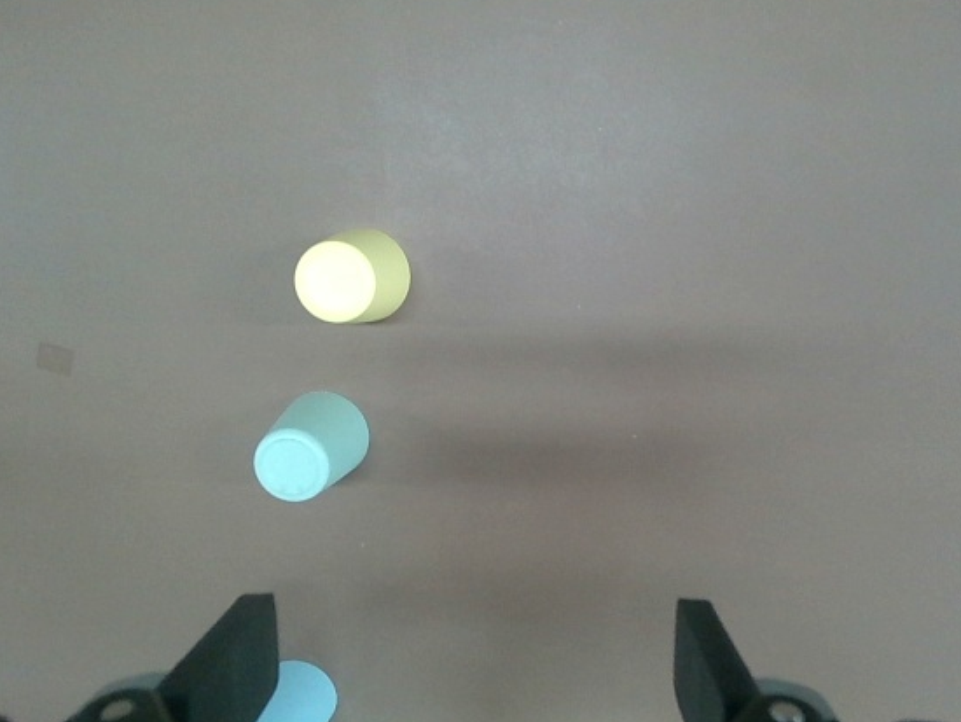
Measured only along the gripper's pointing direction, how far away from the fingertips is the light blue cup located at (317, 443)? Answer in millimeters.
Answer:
330
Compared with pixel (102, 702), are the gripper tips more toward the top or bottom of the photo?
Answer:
top
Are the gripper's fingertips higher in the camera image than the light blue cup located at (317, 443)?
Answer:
no
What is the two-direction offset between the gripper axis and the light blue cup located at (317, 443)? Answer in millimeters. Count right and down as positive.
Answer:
(-141, 33)
